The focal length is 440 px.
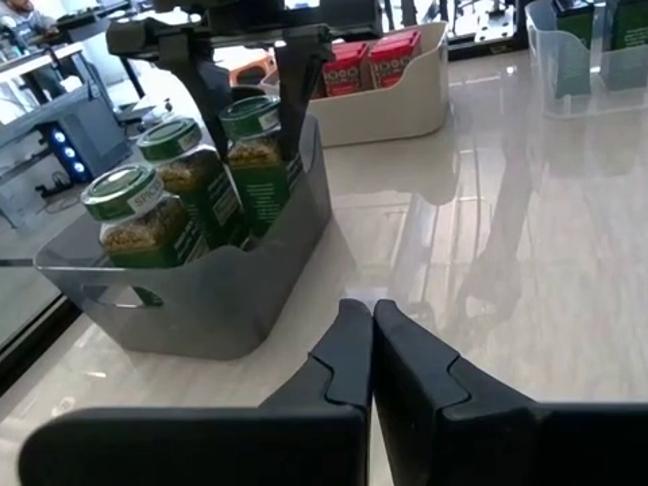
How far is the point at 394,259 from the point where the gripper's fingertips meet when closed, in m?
0.25

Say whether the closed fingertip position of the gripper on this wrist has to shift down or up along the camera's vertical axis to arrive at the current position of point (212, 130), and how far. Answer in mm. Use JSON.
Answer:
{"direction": "up", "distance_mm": 101}

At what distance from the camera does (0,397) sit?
0.34 m

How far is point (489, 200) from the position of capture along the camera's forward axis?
1.292ft

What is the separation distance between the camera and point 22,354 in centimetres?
36.5

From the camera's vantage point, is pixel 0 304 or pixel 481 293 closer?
pixel 481 293

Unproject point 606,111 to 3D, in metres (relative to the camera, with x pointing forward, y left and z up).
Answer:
(0.460, -0.300, 0.140)

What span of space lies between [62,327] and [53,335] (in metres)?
0.01

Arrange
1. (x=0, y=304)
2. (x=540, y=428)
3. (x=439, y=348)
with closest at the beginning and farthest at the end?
1. (x=540, y=428)
2. (x=439, y=348)
3. (x=0, y=304)

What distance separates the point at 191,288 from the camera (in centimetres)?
26.0

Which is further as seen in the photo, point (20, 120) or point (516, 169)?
point (20, 120)

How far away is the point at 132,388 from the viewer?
12.14 inches

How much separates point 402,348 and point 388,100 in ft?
1.53

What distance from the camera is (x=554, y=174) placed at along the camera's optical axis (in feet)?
1.31

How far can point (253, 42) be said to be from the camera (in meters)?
0.26

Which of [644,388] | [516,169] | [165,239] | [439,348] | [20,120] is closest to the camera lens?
[439,348]

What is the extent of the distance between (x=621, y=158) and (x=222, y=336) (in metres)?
0.38

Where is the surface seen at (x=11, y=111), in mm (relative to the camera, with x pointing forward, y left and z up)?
(2919, 2093, 881)

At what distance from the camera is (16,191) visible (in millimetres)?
3027

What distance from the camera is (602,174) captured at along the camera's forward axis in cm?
37.9

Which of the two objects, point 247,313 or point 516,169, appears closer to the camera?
point 247,313

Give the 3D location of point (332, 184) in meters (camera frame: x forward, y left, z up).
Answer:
(0.488, -0.010, 0.065)

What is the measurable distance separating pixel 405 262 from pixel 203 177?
16.8 cm

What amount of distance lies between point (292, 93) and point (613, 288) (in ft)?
0.80

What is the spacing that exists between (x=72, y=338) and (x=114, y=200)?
0.18m

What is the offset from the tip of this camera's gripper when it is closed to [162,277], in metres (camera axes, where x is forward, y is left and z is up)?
(0.150, 0.107, 0.000)

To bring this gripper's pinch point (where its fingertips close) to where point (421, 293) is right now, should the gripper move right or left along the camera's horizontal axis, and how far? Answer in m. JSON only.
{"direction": "right", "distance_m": 0.060}
